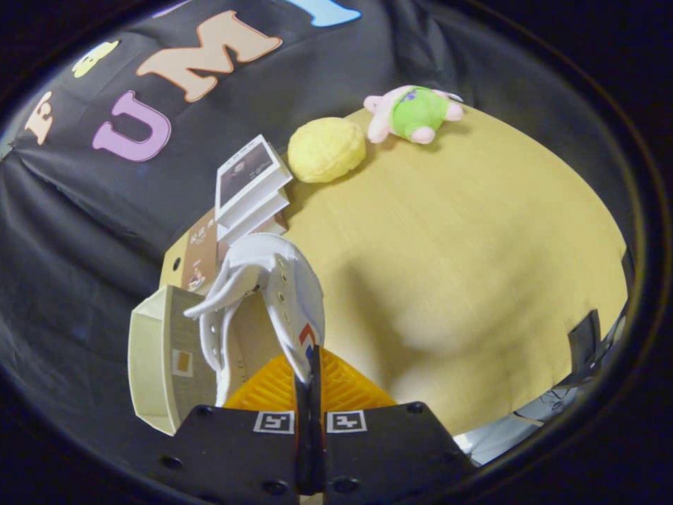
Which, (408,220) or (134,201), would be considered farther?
(134,201)

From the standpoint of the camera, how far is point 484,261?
255 millimetres

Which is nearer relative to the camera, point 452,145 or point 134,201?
point 452,145

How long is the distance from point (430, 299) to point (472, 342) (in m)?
0.087

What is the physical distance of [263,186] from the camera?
1.264 feet

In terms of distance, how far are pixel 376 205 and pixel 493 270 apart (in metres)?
0.220

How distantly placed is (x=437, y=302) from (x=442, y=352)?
2.86 inches

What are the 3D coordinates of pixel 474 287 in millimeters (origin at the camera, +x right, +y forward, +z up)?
(174, 249, -47)

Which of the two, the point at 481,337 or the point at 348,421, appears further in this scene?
the point at 481,337

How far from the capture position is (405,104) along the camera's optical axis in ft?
1.020

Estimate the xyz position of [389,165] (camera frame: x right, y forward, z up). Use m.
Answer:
(0.103, 0.401, 0.187)

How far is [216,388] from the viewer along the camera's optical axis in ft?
0.751

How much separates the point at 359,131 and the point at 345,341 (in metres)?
0.413

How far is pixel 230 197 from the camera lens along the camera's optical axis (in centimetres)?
40.8

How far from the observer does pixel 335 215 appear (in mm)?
409

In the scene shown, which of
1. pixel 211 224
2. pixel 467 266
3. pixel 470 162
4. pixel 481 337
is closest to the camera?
pixel 481 337

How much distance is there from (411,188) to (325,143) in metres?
0.174

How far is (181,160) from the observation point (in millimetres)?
646

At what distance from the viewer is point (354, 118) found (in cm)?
57.1

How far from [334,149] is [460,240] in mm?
269

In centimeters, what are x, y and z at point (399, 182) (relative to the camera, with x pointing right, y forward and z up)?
(11.1, 37.4, 14.0)

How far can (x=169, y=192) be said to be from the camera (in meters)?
0.729

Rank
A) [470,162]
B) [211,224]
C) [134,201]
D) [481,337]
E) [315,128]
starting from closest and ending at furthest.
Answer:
[481,337], [470,162], [315,128], [211,224], [134,201]
